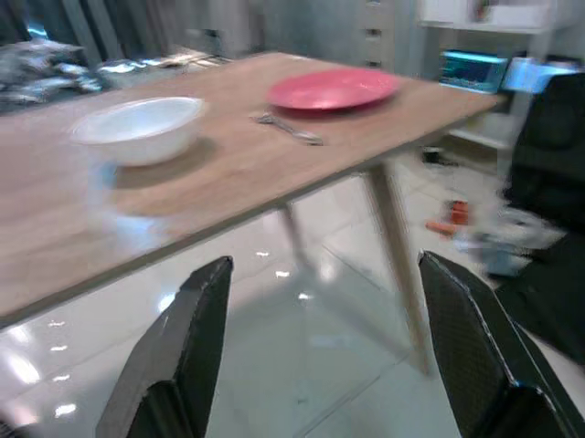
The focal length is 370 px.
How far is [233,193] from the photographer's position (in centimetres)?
34.6

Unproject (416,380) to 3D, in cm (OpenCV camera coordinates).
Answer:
(27.9, 38.4, 85.8)

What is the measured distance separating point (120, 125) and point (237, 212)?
264 mm

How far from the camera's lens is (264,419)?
82.2 cm

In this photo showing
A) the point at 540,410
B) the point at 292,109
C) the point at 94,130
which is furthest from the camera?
the point at 292,109

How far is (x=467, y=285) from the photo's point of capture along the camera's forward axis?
8.5cm

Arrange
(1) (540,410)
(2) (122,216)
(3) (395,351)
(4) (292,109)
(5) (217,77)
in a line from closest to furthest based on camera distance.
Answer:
(1) (540,410) → (2) (122,216) → (4) (292,109) → (5) (217,77) → (3) (395,351)

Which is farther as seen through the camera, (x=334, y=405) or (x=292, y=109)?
(x=334, y=405)

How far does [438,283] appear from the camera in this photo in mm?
97

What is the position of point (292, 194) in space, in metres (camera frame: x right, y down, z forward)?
(-0.002, -0.019, 0.340)

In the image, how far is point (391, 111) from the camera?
1.582 ft

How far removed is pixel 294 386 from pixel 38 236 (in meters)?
0.716

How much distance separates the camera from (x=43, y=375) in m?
0.985

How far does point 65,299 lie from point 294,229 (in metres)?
0.947

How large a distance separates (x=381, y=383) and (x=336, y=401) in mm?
113

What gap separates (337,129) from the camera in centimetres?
45.3

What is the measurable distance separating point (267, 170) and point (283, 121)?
144 mm

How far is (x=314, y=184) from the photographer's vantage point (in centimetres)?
35.1

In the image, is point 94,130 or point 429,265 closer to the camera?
point 429,265

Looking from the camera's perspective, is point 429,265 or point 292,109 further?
point 292,109

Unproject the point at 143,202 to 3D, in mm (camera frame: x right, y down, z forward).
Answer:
(-145, -13, 354)

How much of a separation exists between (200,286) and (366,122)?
40.9 centimetres

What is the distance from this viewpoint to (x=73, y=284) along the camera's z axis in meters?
0.261
